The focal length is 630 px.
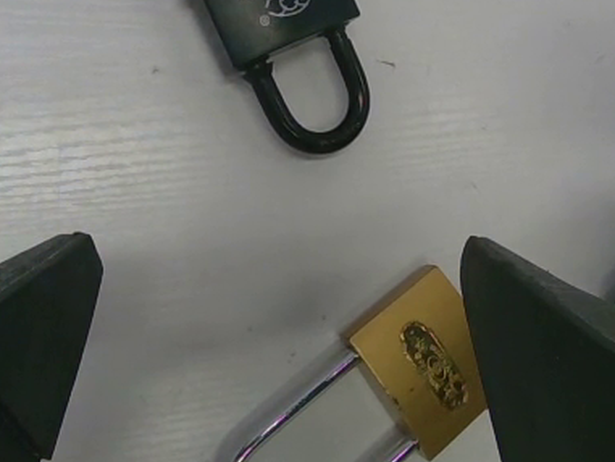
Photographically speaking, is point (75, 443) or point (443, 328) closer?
point (75, 443)

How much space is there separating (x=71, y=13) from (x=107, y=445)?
0.475ft

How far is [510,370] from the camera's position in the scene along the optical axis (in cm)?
11.7

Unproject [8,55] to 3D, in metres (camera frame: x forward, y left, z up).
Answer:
(0.202, 0.099, 0.058)

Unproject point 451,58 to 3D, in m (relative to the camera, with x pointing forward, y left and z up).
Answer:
(0.257, -0.059, 0.071)

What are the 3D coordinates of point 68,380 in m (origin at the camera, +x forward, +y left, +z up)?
(0.136, 0.051, -0.032)

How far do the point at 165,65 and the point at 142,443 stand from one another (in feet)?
0.424

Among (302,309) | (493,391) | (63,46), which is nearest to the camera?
(493,391)

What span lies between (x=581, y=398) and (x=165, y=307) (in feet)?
0.512

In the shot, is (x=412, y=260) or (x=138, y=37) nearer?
(x=138, y=37)

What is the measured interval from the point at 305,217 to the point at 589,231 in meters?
0.132

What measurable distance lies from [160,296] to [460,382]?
11.4 cm

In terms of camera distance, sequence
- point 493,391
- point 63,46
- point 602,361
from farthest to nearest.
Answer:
point 63,46
point 493,391
point 602,361

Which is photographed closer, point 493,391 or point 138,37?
point 493,391

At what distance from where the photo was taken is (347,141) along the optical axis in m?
0.230

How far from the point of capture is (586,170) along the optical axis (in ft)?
0.916

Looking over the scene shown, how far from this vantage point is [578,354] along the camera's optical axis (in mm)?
89

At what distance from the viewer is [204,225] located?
22.3cm

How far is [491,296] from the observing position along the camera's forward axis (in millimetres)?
129

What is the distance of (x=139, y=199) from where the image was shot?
21.6 cm

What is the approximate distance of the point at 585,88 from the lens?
280 mm

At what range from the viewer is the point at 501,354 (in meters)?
0.122

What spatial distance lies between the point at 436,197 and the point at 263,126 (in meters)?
0.076
